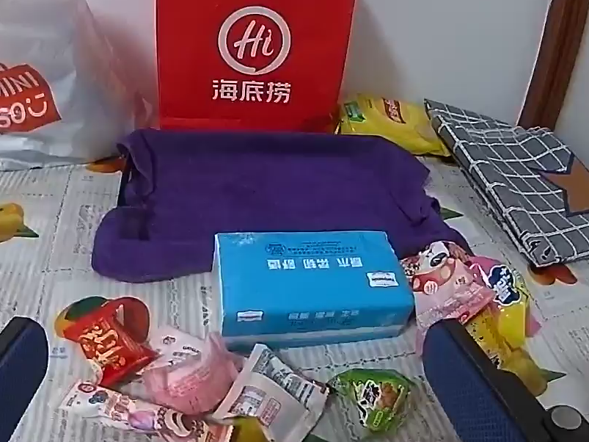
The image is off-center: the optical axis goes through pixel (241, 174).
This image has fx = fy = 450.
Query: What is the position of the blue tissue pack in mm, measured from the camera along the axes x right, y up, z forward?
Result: (39, -71, 336)
